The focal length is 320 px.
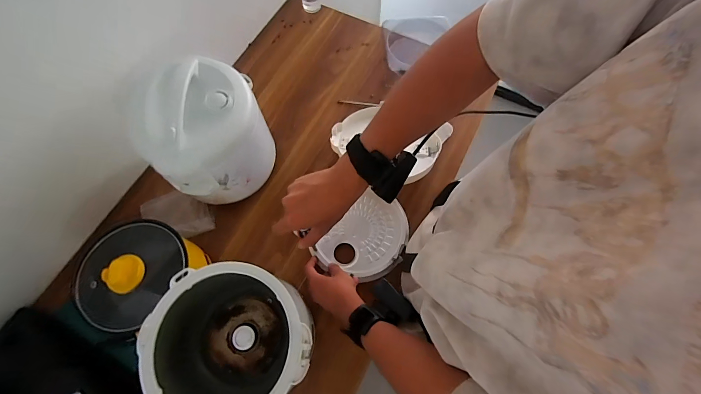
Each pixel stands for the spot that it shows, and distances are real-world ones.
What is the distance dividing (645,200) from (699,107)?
0.176ft

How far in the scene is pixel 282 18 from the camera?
0.872 meters

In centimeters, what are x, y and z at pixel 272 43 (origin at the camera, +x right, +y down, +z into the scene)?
(-20.5, -40.2, 83.7)

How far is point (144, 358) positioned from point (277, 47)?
2.447 ft

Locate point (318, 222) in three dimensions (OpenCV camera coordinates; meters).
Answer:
(-0.041, 0.034, 0.417)

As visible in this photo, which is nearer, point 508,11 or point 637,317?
point 637,317

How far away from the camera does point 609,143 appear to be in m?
0.205

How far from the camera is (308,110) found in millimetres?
763

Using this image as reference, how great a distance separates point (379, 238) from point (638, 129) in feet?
1.532

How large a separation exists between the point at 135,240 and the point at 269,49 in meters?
0.561

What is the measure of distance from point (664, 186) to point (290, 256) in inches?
22.09

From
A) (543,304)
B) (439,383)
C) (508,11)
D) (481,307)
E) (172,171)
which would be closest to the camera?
(543,304)

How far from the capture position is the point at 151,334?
1.370ft

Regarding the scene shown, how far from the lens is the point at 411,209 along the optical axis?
0.658 meters

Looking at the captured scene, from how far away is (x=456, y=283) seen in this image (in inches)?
10.48

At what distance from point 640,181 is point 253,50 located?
0.863 m

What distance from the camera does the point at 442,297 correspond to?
11.31 inches

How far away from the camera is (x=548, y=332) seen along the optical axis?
0.660ft

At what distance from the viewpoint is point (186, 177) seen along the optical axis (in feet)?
1.620

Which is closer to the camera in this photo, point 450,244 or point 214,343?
point 450,244

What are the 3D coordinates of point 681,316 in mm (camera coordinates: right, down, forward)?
(147, 53, 142)

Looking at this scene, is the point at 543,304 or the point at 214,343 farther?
the point at 214,343

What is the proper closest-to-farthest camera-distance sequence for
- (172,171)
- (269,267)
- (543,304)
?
(543,304) → (172,171) → (269,267)
